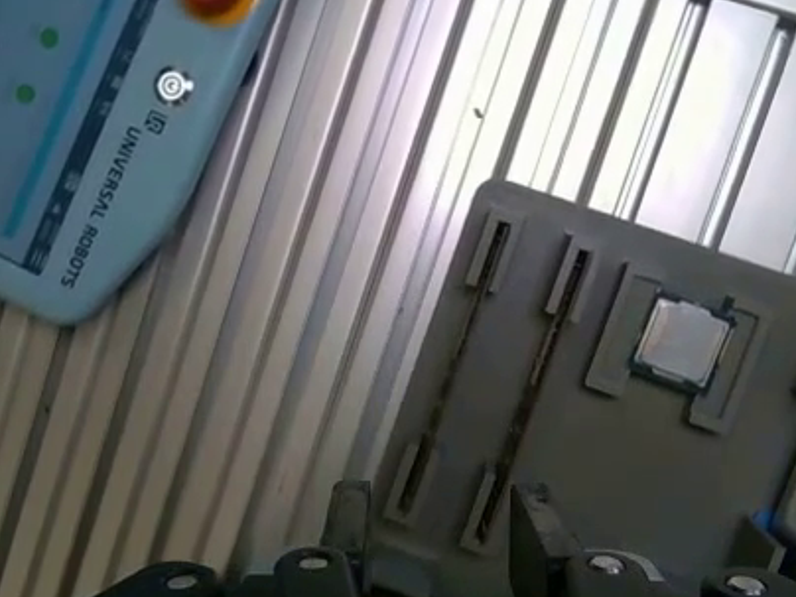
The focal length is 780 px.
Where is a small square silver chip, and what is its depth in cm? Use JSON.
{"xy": [680, 341], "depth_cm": 33.3}
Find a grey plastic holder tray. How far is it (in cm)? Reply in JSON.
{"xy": [672, 471], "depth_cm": 34.6}
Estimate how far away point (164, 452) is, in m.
0.382
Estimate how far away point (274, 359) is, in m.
0.372
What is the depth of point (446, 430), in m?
0.355
